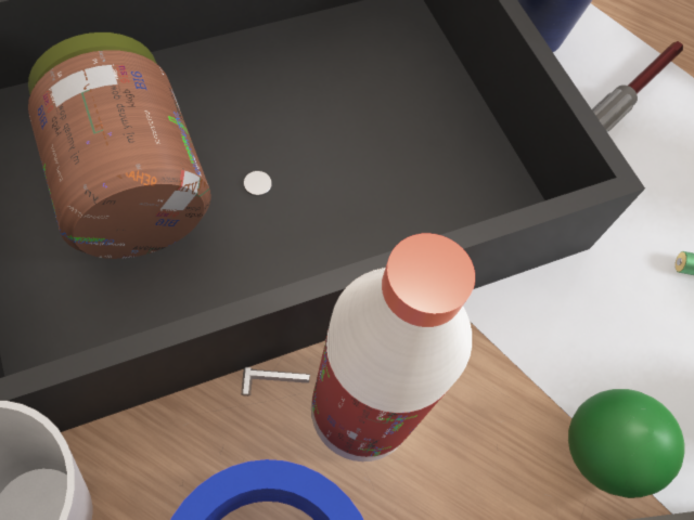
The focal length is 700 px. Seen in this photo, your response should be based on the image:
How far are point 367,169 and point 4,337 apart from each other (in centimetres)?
25.1

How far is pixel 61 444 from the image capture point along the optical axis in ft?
0.97

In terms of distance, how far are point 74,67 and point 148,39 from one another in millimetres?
119

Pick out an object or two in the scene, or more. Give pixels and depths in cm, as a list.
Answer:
- ball (626,443): 36.0 cm
- coin (257,183): 46.1 cm
- hex key (269,376): 40.5 cm
- jar (114,147): 36.3 cm

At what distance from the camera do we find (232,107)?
1.604ft

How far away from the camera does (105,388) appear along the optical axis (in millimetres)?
349

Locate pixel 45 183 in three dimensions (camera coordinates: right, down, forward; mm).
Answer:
(-197, -50, 446)

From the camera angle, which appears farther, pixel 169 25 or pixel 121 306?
pixel 169 25

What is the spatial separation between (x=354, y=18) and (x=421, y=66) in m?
0.07

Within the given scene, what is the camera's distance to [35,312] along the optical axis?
408 millimetres

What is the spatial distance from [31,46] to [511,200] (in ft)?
1.10

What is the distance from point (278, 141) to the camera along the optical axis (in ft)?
1.58

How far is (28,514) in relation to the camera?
0.36 meters

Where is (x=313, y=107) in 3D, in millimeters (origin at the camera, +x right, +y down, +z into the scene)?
(-24, -108, 496)

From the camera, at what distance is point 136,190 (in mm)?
363

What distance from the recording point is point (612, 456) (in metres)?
0.36

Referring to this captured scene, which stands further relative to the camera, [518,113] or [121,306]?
[518,113]

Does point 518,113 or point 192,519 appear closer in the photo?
point 192,519
